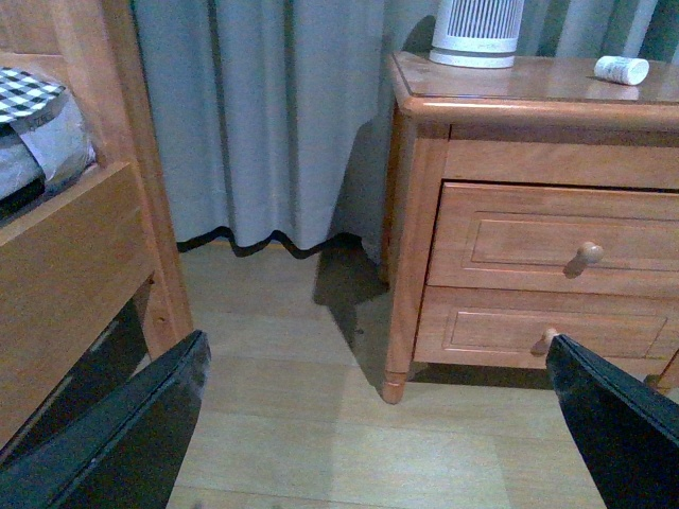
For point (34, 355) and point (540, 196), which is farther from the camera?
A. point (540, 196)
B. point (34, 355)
A
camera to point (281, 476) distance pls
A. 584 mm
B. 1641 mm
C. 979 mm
A
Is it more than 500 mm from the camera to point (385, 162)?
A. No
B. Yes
B
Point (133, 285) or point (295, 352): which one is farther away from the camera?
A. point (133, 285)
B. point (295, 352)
B
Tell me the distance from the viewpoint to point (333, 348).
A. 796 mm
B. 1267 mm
A
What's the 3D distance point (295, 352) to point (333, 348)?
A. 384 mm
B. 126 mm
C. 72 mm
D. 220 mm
C
